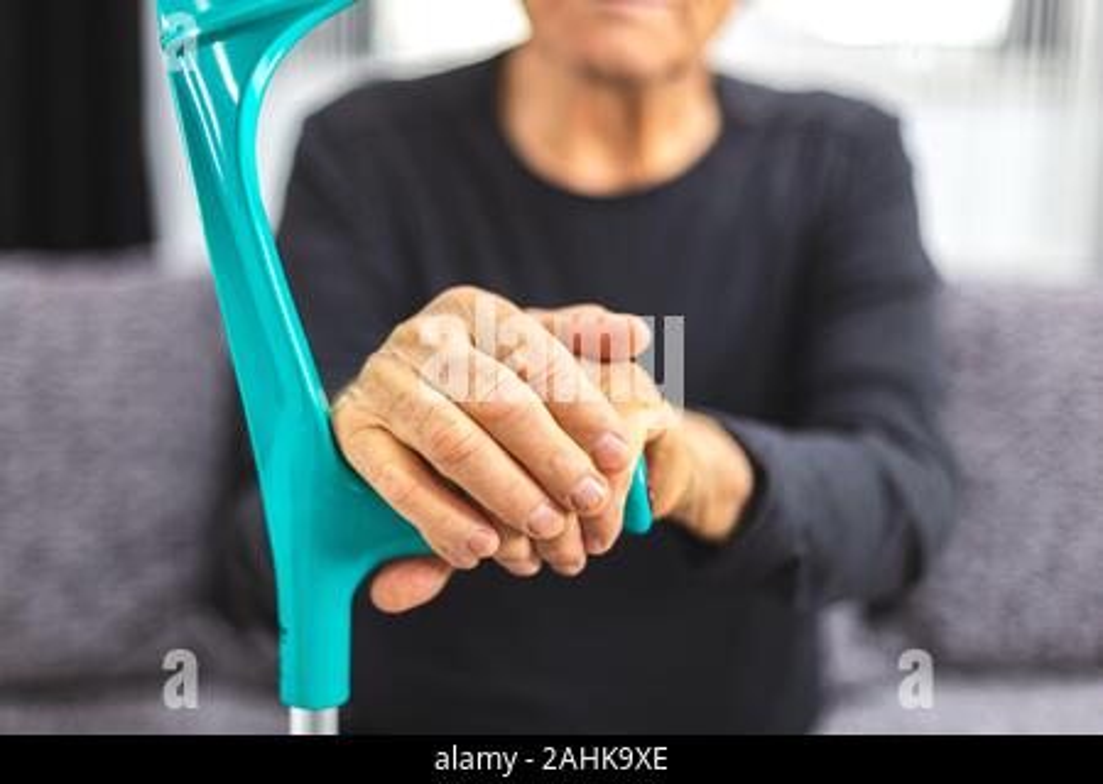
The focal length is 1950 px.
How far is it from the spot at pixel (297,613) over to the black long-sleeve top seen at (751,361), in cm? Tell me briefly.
Estimated: 54.9 centimeters.
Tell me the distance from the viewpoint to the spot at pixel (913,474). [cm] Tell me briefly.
Around 127.3 centimeters.
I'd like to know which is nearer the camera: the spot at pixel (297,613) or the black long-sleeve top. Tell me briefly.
I'd say the spot at pixel (297,613).
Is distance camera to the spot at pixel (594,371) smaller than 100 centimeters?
Yes.
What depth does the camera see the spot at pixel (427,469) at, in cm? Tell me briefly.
The depth is 78.7 centimeters.
